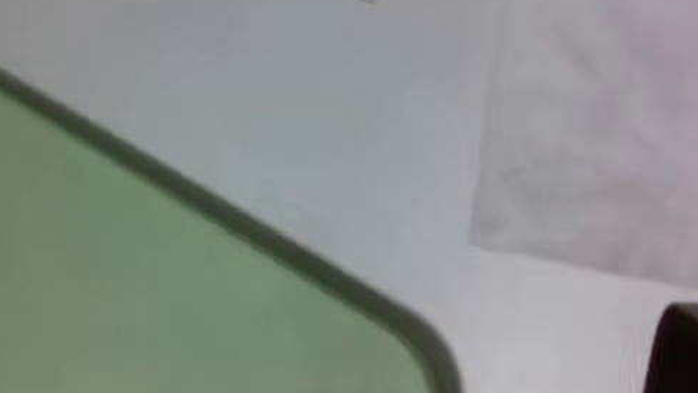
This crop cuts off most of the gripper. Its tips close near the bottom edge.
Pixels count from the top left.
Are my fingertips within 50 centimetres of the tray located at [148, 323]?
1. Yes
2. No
1.
